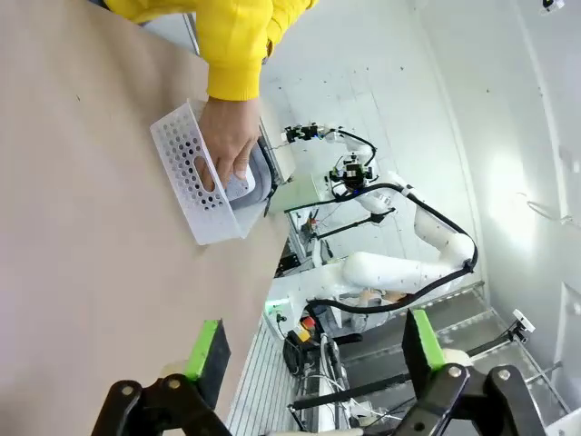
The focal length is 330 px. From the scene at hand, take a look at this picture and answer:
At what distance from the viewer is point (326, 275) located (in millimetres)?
1045

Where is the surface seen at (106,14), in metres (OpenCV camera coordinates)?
(-0.274, -0.309, 0.365)

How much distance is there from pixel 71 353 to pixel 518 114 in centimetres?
275.7

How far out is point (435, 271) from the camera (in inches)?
37.85

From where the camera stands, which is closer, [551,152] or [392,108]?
[551,152]

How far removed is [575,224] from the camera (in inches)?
67.26

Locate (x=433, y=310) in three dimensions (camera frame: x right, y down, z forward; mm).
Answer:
(1871, 1143, 3947)

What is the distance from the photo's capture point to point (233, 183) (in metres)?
0.60

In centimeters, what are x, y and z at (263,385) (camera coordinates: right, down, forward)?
(-7.6, 45.4, 84.3)

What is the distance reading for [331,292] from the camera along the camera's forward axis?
1.04m

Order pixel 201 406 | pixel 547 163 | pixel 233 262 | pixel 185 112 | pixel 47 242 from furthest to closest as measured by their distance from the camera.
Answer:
pixel 547 163 → pixel 233 262 → pixel 185 112 → pixel 47 242 → pixel 201 406

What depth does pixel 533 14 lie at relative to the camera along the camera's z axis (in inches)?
50.12

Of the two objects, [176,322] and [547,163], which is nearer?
[176,322]

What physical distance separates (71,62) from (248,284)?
1.604ft

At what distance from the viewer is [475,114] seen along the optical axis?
267.9 cm

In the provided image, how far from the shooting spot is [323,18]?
9.972 feet

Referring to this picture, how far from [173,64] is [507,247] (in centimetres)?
353.6

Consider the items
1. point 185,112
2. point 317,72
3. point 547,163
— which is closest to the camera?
point 185,112

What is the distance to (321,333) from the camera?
1.33 metres

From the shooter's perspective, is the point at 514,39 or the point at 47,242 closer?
the point at 47,242

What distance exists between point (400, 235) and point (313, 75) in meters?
2.08

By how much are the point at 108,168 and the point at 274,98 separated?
11.077ft

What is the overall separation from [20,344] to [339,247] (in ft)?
12.50
